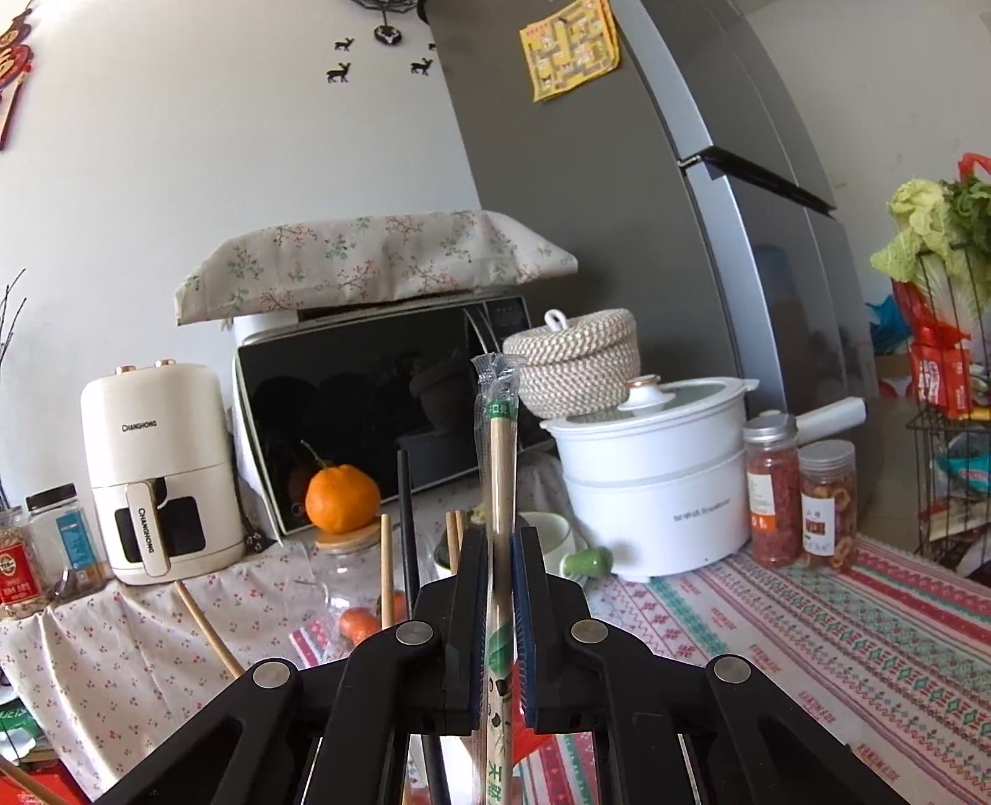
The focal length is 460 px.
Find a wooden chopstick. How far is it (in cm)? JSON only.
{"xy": [211, 635], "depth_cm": 15.3}
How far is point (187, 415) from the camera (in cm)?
52.1
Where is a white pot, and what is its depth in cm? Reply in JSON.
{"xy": [679, 524], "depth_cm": 41.8}
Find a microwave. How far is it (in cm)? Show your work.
Pixel: (345, 387)
Endpoints: (354, 309), (418, 489)
Apparent span = sqrt((418 - 354)^2 + (489 - 309)^2) = 191 px
True span: about 26.4 cm
Depth = focal length * true span / apparent span = 460 * 26.4 / 191 = 63.6 cm
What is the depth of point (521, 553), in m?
0.108
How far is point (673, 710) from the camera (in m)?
0.062
